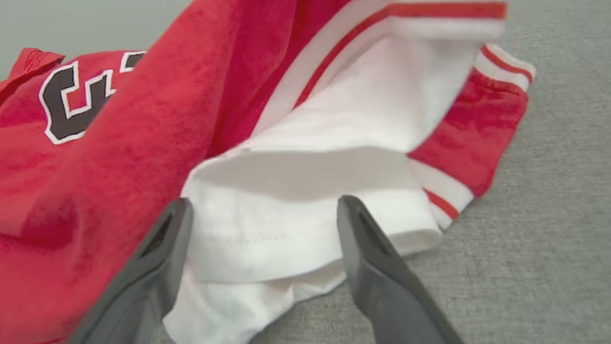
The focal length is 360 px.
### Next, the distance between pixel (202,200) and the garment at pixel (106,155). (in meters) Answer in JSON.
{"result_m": 0.037}

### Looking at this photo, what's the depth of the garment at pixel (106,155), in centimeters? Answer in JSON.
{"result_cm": 10.9}

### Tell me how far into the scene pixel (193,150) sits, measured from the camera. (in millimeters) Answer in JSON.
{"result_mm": 115}

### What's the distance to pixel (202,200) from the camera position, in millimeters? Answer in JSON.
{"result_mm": 103}

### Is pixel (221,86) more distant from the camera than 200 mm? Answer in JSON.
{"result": false}

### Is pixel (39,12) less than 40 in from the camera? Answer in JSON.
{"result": true}

